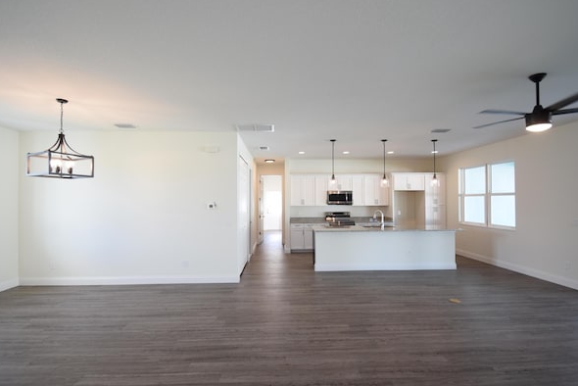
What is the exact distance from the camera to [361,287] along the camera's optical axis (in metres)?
4.83

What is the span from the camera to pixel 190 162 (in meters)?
5.10

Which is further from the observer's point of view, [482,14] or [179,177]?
[179,177]

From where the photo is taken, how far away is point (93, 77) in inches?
109

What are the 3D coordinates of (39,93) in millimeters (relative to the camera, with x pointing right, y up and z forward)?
(-2759, 1103, 3161)

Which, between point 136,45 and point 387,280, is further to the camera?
point 387,280

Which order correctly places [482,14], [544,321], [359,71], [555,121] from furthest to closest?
[555,121], [544,321], [359,71], [482,14]

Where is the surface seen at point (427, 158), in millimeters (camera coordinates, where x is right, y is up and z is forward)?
(3992, 1006, 8181)

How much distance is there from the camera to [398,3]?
5.61 feet

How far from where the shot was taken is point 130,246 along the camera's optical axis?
5050mm

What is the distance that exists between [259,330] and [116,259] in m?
3.25

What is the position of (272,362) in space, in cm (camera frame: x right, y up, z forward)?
(-15, -154, 263)

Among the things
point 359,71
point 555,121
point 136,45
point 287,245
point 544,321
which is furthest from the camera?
point 287,245

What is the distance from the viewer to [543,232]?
16.9ft

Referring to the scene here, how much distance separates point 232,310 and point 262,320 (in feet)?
1.82

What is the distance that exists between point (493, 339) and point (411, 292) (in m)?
1.55

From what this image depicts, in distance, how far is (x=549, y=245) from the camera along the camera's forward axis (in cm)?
504

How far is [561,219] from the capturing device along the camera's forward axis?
480 centimetres

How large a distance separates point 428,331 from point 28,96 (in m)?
5.23

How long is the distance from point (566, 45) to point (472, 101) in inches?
50.7

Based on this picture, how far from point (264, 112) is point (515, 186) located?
531 cm

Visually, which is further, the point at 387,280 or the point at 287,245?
the point at 287,245

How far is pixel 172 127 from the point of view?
15.7ft
